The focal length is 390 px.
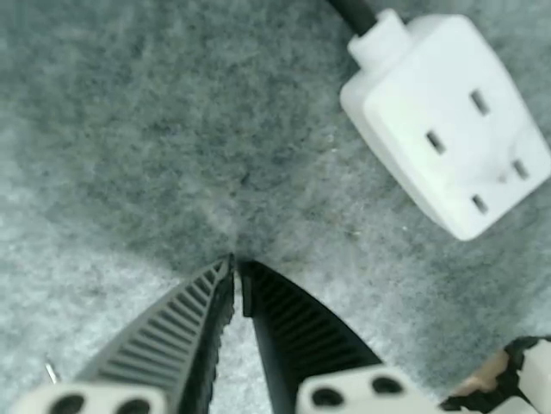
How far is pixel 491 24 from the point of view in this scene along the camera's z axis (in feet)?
0.292

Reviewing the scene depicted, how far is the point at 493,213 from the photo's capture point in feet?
0.297

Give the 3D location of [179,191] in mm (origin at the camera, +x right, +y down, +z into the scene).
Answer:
(-21, -3, 93)

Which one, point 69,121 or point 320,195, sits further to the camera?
point 320,195

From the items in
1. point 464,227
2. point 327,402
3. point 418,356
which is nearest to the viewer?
point 327,402

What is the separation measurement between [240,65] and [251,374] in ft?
0.319

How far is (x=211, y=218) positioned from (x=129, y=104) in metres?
0.033

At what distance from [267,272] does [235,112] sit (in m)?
0.043

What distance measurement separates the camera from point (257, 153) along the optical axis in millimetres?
93

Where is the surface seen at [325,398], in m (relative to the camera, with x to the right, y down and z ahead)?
(0.010, 0.035, 0.070)

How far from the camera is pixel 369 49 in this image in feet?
0.255

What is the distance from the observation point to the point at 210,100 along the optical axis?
0.277 ft

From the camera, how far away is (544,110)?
103mm

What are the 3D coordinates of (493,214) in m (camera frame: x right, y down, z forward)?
(0.052, 0.002, 0.091)

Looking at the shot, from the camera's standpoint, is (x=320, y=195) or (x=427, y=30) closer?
(x=427, y=30)

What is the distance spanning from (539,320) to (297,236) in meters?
0.112

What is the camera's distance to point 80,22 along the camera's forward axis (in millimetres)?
73

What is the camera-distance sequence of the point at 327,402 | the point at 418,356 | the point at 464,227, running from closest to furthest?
the point at 327,402, the point at 464,227, the point at 418,356

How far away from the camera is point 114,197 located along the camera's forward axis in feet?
0.297

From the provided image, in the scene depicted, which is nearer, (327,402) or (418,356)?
(327,402)

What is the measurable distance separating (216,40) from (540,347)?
0.527 feet

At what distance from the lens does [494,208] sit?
3.54 inches

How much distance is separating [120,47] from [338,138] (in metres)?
0.051
